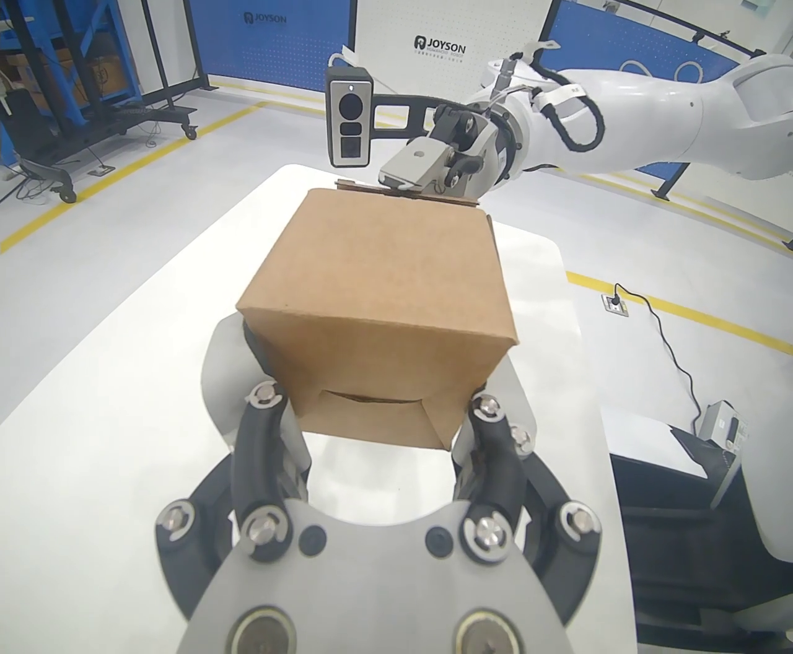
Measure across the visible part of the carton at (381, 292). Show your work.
True span ≈ 10.5 cm
Opposite edges: (358, 439), (397, 197)
Span in pixels = sqrt((397 - 358)^2 + (439 - 197)^2) = 245 px
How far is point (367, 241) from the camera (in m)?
0.102
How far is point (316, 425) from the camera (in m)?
0.130
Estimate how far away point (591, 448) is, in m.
0.327
